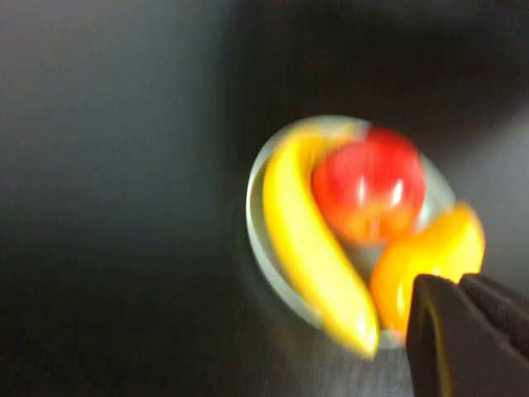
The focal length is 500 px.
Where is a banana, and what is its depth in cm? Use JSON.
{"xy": [318, 269], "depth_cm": 32.1}
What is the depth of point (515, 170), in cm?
46.8
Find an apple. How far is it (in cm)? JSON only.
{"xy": [368, 182], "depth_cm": 33.4}
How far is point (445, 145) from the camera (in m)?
0.456
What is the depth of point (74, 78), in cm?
36.7
